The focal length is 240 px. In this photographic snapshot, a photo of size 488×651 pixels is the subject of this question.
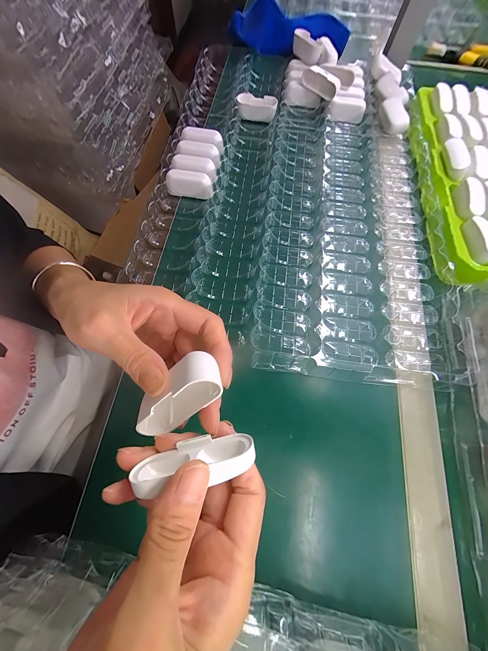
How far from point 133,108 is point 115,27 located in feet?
0.566

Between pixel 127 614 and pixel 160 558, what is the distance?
0.016 metres

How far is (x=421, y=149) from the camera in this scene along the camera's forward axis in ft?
1.207

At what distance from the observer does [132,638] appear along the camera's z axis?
0.257 feet

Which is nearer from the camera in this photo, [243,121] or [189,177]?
[189,177]

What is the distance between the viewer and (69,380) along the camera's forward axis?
284mm

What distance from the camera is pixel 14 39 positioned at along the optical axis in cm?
43.5

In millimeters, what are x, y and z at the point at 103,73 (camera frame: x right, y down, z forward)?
(-357, -638, 606)

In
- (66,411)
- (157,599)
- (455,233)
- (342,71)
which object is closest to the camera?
(157,599)

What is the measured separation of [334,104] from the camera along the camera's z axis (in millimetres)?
397

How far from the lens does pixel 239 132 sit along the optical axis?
0.395 m

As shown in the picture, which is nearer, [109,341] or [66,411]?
[109,341]

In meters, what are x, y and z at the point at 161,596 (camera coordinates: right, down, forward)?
(-0.030, 0.099, 0.087)

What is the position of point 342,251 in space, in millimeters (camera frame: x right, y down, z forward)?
(131, -99, 320)

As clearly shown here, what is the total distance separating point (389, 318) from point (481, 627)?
283 millimetres

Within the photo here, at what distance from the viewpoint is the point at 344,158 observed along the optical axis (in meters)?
0.386

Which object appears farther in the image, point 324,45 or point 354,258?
point 324,45

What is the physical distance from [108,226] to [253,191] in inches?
24.62

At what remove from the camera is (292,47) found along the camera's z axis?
0.441m

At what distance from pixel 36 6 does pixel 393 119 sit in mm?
682

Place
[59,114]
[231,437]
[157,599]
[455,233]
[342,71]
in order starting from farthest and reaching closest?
1. [59,114]
2. [342,71]
3. [455,233]
4. [231,437]
5. [157,599]

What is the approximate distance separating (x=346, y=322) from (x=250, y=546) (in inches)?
9.24

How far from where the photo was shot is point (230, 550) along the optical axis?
11.3 cm
